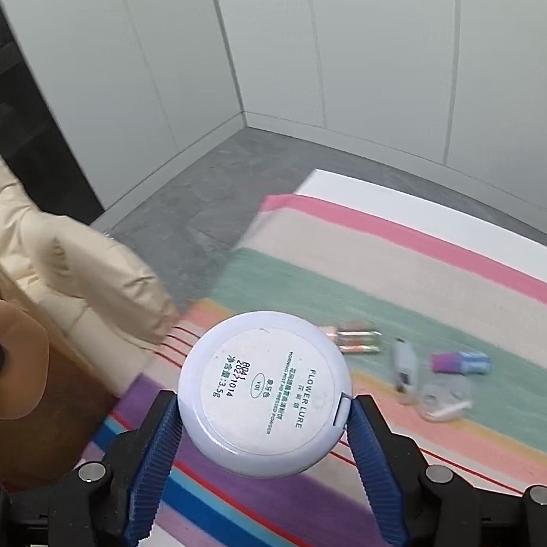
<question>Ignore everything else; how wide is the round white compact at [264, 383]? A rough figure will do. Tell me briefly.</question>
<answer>Around 5 cm across.</answer>
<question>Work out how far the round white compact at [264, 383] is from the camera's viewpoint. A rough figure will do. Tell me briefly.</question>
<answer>Looks like 11 cm.</answer>
